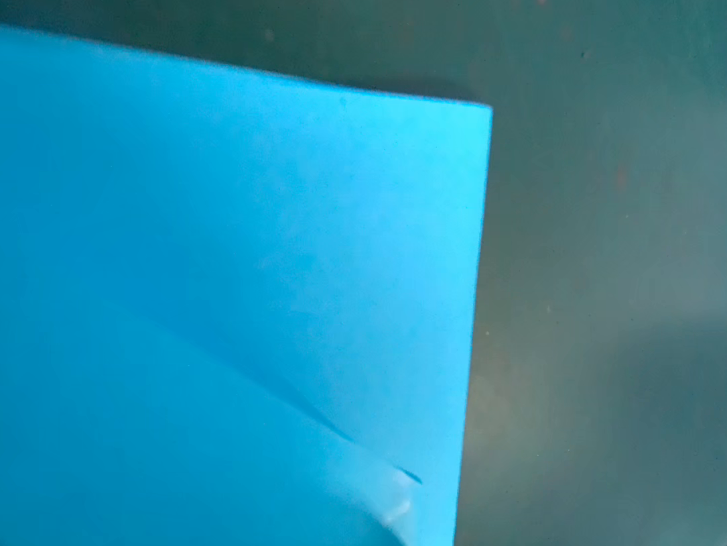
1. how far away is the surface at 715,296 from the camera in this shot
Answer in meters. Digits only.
0.198
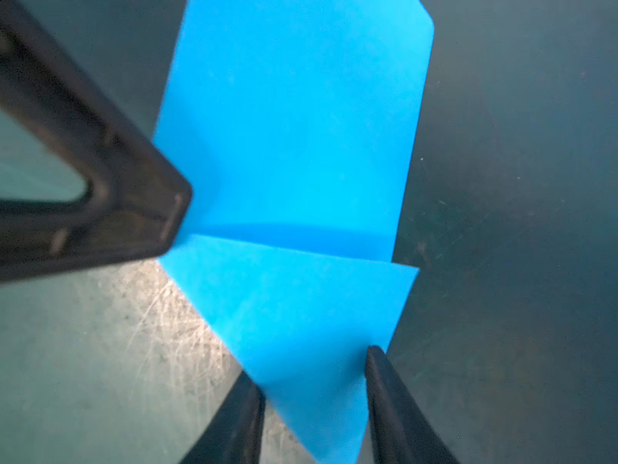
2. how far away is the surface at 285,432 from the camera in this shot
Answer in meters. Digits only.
0.121
